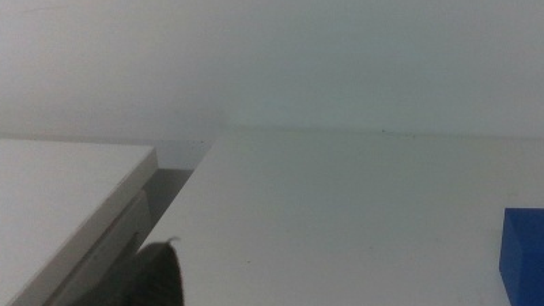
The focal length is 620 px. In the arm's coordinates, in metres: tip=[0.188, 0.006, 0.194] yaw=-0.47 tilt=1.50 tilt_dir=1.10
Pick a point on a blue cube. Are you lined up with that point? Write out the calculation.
Blue cube: at (537, 227)
Spot straight below the gripper: below the image
Error right in the image: about 0.123 m
Error up in the image: about 0.241 m
Image right, in the arm's axes = (cos(yaw), sin(yaw)) = (cos(-0.47), sin(-0.47)) = (0.892, -0.453)
Image up, in the arm's axes = (-sin(yaw), cos(yaw)) = (0.453, 0.892)
Move = error right * image right + error up * image up = 0.123 * (0.892, -0.453) + 0.241 * (0.453, 0.892) = (0.219, 0.159) m
Target = tip + move = (0.188, 0.006) + (0.219, 0.159) = (0.407, 0.165) m
Distance to move = sqrt(0.219^2 + 0.159^2) = 0.271 m
Lined up (within 0.02 m)? 0.271 >= 0.02, so no
